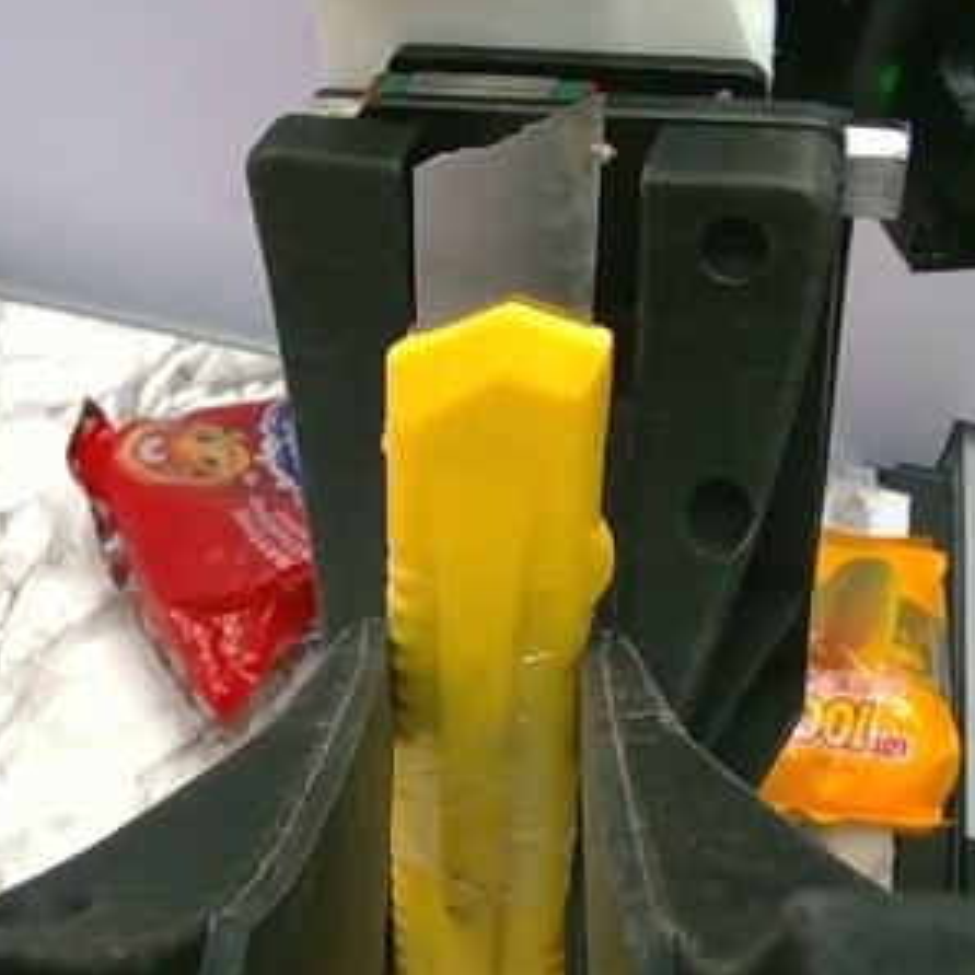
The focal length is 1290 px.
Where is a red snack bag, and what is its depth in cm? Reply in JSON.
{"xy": [192, 494], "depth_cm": 66.5}
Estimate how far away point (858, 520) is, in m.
0.79
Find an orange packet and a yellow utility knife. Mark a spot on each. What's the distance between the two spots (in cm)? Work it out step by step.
Orange packet: at (871, 756), depth ~ 60.8 cm
Yellow utility knife: at (497, 395), depth ~ 12.4 cm
Gap in the image plane ~ 20.5 cm
Depth gap = 60.8 - 12.4 = 48.4 cm
Total distance = sqrt(gap in the image plane**2 + depth gap**2) = sqrt(20.5**2 + 48.4**2) = 52.6 cm
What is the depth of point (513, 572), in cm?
13.2
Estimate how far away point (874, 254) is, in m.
0.76
